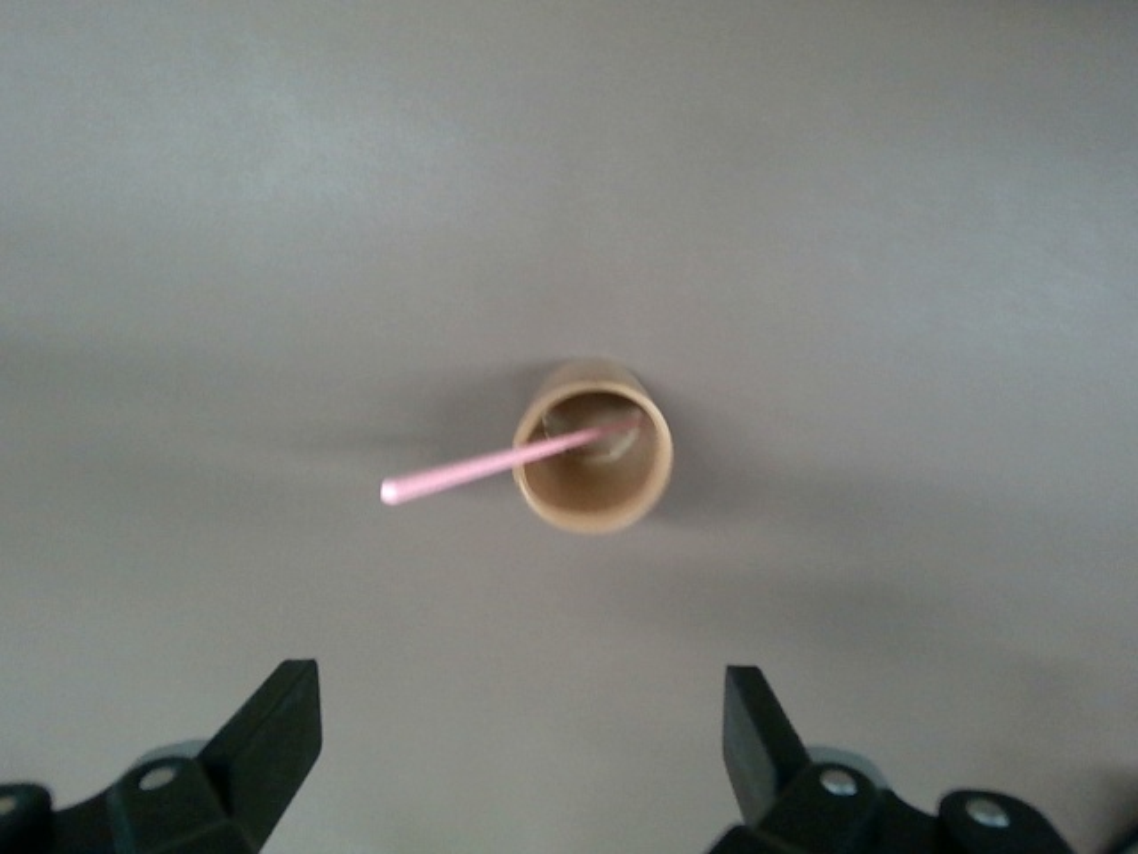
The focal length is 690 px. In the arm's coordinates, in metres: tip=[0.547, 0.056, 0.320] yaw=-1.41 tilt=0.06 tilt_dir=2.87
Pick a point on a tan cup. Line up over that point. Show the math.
Tan cup: pixel (591, 490)
Going straight down, the gripper lands at: (564, 437)
Error right in the image ≈ 0.018 m
Error up in the image ≈ -0.019 m
Image right, in the arm's axes = (cos(yaw), sin(yaw)) = (cos(-1.41), sin(-1.41)) = (0.160, -0.987)
Image up, in the arm's axes = (-sin(yaw), cos(yaw)) = (0.987, 0.160)
Move = error right × image right + error up × image up = 0.018 × (0.160, -0.987) + (-0.019) × (0.987, 0.160) = (-0.016, -0.021) m
Target = tip + move = (0.547, 0.056) + (-0.016, -0.021) = (0.531, 0.035) m
Length of the move = √((-0.016)² + (-0.021)²) = 0.026 m
Lined up already (within 0.02 m)? 0.026 ≥ 0.02, so no
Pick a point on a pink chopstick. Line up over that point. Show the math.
Pink chopstick: pixel (429, 481)
Going straight down, the gripper lands at: (564, 437)
Error right in the image ≈ -0.050 m
Error up in the image ≈ 0.017 m (as if seen from straight overhead; perspective puts the point's pixel below the landing spot)
Image right, in the arm's axes = (cos(yaw), sin(yaw)) = (cos(-1.41), sin(-1.41)) = (0.160, -0.987)
Image up, in the arm's axes = (-sin(yaw), cos(yaw)) = (0.987, 0.160)
Move = error right × image right + error up × image up = -0.050 × (0.160, -0.987) + 0.017 × (0.987, 0.160) = (0.009, 0.052) m
Target = tip + move = (0.547, 0.056) + (0.009, 0.052) = (0.556, 0.108) m
Length of the move = √(0.009² + 0.052²) = 0.053 m
Lined up already (within 0.02 m)? 0.053 ≥ 0.02, so no
